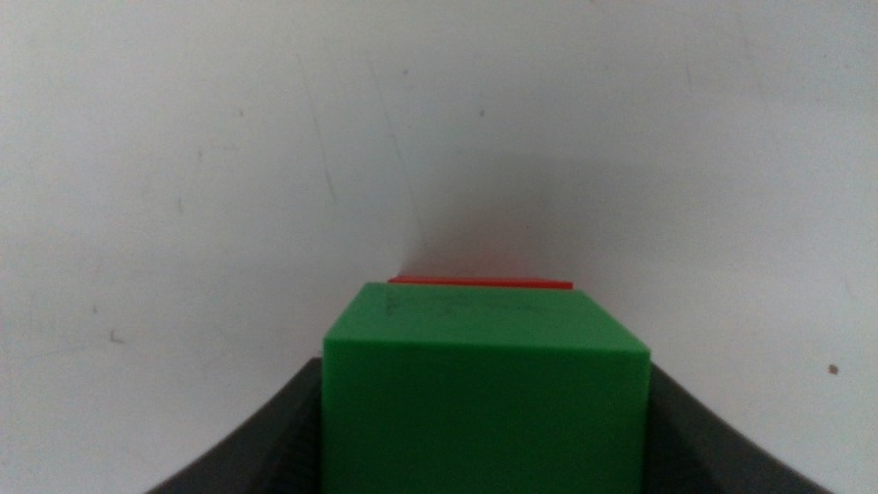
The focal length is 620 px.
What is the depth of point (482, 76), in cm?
20.6
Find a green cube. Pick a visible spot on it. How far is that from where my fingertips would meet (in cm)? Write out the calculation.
Where the fingertips would meet: at (468, 417), depth ~ 11.9 cm
Green cube: at (486, 379), depth ~ 10.0 cm
Ahead = object depth - fingertip depth = 10.0 - 11.9 = -1.9 cm
Right of the fingertips ~ 0.2 cm
Down from the fingertips ~ -1.1 cm
Straight-line distance = sqrt(ahead**2 + right**2 + down**2) = sqrt((-1.9)**2 + 0.2**2 + (-1.1)**2) = 2.2 cm
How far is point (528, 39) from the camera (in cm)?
20.8
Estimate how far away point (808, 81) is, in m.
0.212
